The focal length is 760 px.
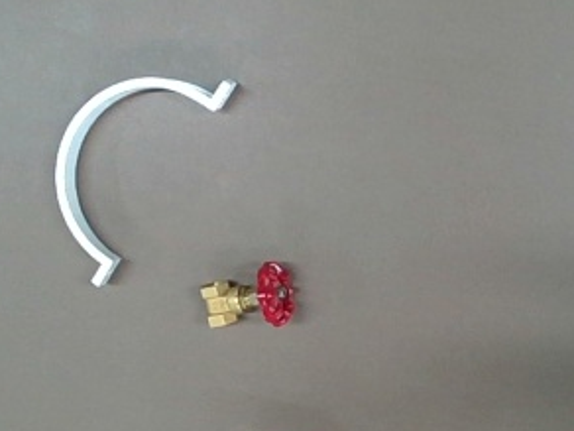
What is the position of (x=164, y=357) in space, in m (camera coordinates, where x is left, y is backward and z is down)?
(0.105, -0.656, 0.122)

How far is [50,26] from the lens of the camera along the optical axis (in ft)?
2.106

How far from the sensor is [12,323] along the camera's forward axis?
0.668 m

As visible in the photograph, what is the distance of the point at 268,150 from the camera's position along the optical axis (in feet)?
2.071

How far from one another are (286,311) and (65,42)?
28.6 centimetres

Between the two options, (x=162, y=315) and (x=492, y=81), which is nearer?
(x=492, y=81)

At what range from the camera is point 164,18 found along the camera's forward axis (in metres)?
0.631

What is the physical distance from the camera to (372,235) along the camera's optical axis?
628 mm

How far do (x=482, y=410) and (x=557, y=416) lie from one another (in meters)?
0.063

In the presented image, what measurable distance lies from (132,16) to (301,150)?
175 mm

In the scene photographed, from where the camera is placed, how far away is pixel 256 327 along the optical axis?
0.645m

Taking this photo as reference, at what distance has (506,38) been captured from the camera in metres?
0.604

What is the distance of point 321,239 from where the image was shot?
2.076ft

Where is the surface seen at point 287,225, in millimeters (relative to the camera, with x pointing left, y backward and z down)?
(-1, -635, 9)

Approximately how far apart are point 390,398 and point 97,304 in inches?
10.32

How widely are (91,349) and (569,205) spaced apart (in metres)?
0.420

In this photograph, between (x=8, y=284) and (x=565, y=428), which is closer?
(x=565, y=428)

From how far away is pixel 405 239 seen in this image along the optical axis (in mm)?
626

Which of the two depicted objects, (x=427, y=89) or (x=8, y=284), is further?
(x=8, y=284)

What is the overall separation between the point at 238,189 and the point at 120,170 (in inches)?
3.95

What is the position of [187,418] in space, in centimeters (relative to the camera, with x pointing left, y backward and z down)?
(8.5, -65.8, 17.5)
